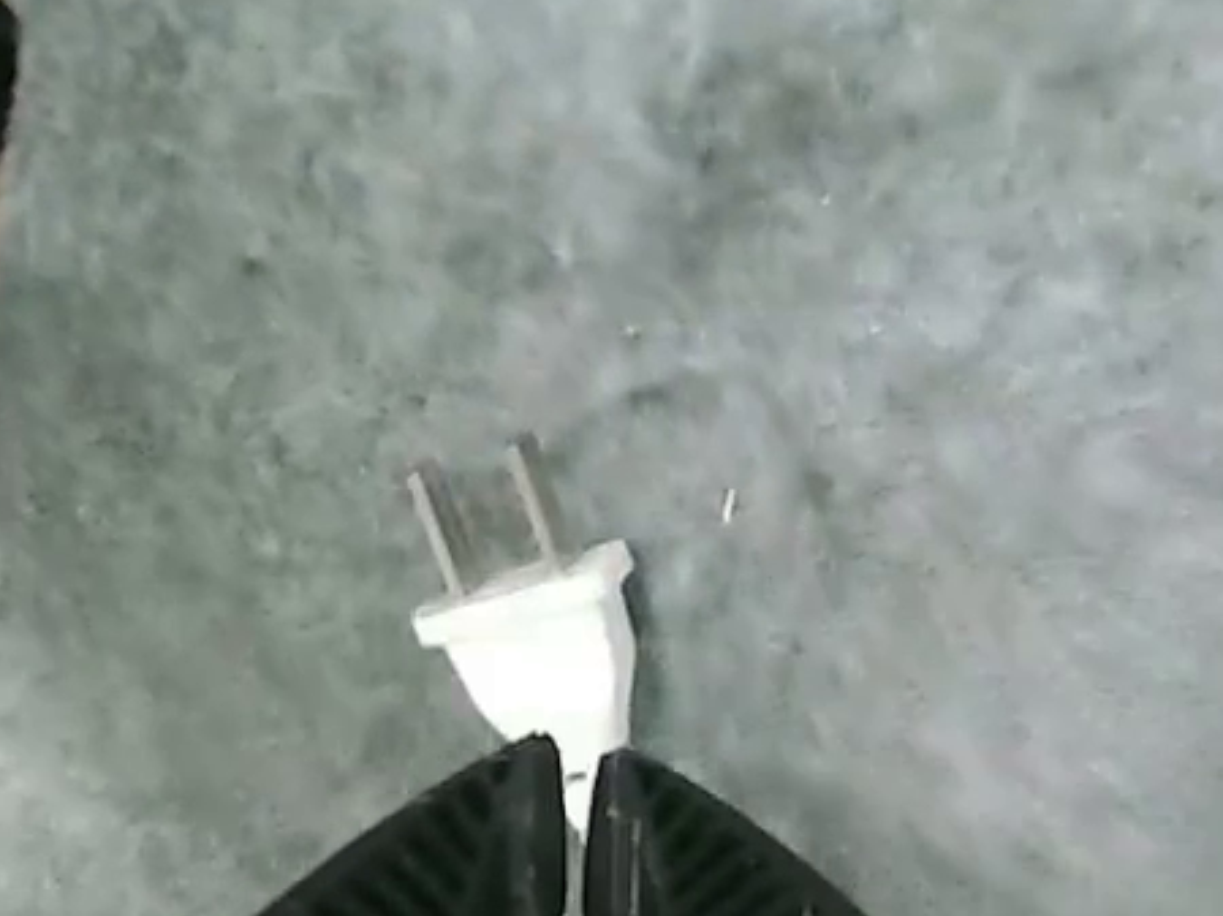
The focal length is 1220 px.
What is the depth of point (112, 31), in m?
0.14
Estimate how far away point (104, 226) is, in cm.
14.8
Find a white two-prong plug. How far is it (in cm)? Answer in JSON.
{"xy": [536, 637], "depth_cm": 14.0}
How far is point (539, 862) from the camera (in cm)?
11.7
